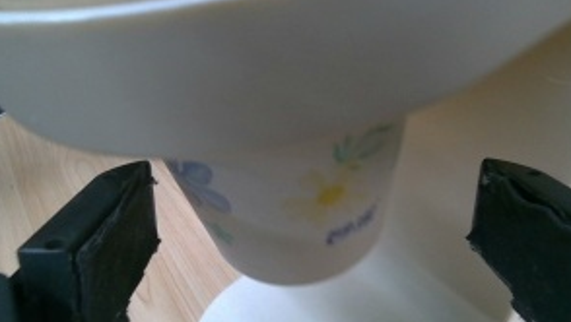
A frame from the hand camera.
Which of these is closer to the viewer: the paper cup @ column 294, row 200 or the spot at column 470, row 270? Answer in a sentence. Answer N/A if you can't see it.
=> That's the paper cup @ column 294, row 200.
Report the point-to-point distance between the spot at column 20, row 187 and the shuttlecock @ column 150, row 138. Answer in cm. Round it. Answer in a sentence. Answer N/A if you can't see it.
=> N/A
